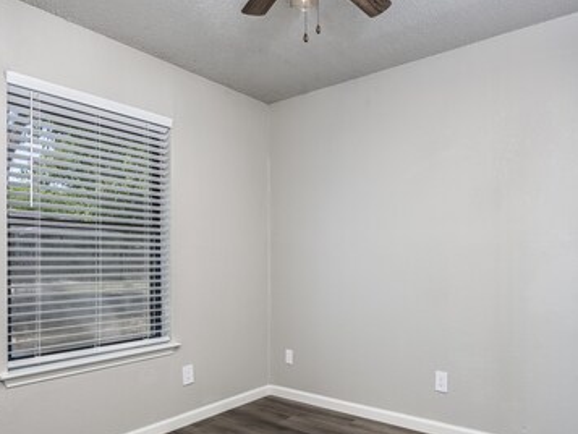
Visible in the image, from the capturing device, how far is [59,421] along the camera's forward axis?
2.46 m

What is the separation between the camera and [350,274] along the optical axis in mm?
3158

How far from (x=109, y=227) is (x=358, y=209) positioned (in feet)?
5.51

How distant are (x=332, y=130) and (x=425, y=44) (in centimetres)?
96

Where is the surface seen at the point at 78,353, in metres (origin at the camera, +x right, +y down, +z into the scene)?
(-1.21, 0.82, 2.60)

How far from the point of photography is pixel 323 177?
342 centimetres

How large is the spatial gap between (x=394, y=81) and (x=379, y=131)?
36 cm

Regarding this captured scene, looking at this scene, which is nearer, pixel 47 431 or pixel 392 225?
pixel 47 431

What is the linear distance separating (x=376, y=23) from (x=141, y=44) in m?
1.50

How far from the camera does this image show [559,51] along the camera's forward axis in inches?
90.4

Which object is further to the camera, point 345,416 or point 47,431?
point 345,416

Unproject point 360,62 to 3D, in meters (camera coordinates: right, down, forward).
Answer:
(0.52, -1.06, 3.00)

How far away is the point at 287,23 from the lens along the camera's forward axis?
2592mm

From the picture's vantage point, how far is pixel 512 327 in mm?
2289

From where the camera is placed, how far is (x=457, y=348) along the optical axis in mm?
2511

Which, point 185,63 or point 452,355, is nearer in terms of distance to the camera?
point 452,355

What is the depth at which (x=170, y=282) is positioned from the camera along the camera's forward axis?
303 cm

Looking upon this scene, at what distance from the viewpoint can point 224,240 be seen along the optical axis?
3.42 meters

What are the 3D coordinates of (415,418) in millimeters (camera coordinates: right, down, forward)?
(877, 1392, 2651)

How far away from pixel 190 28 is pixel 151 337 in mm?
1990

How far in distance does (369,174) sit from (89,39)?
6.32ft
